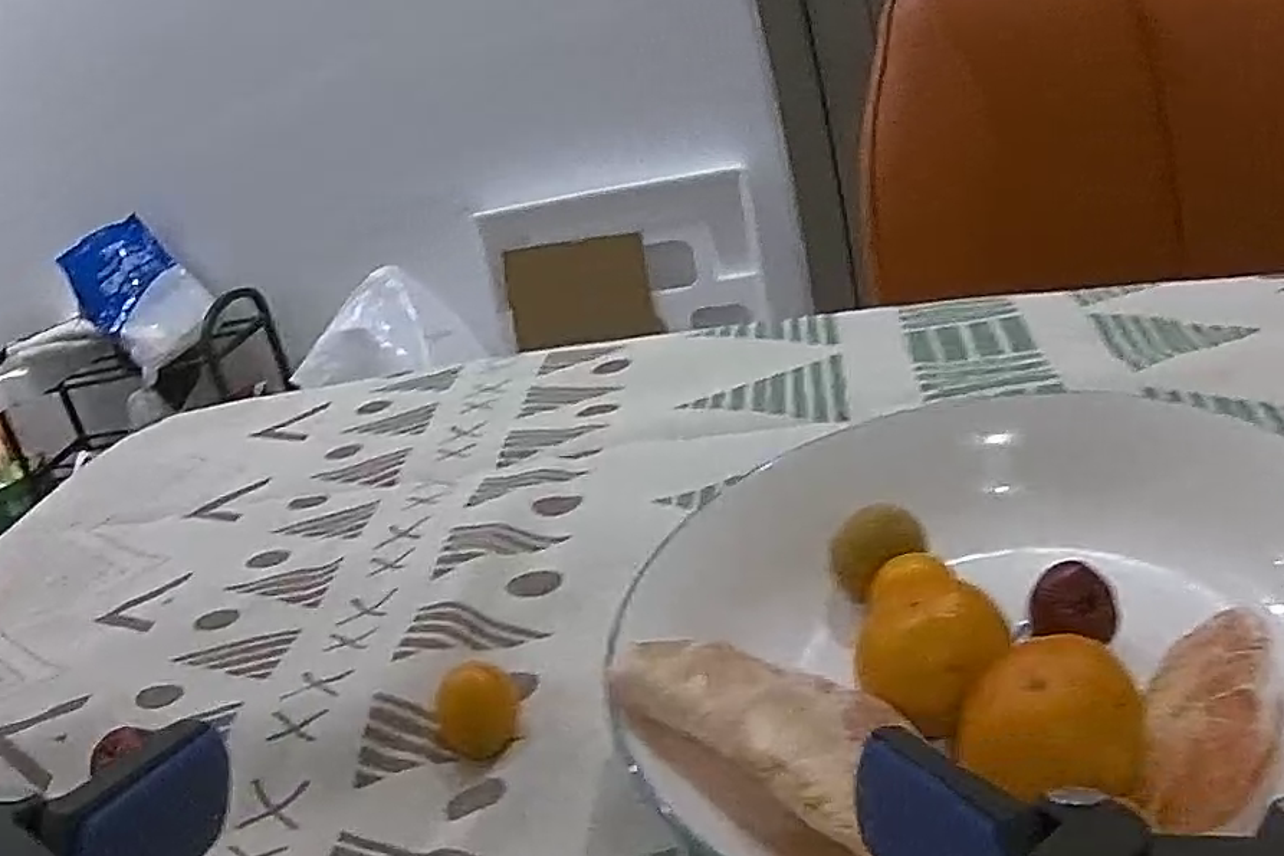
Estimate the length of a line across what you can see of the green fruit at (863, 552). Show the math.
Physical span: about 2.8 cm
Edge pixels: (834, 577), (911, 514)
Span in the image = sqrt((911 - 834)^2 + (577 - 514)^2) = 99 px
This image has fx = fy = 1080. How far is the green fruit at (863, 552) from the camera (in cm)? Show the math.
Depth = focal length * physical span / span in the image = 1080 * 2.8 / 99 = 30.5 cm
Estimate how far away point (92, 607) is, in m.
0.428
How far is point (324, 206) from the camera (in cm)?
188.1
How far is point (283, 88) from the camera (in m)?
1.792
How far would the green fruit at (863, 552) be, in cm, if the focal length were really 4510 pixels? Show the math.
Depth = focal length * physical span / span in the image = 4510 * 2.8 / 99 = 127.6 cm
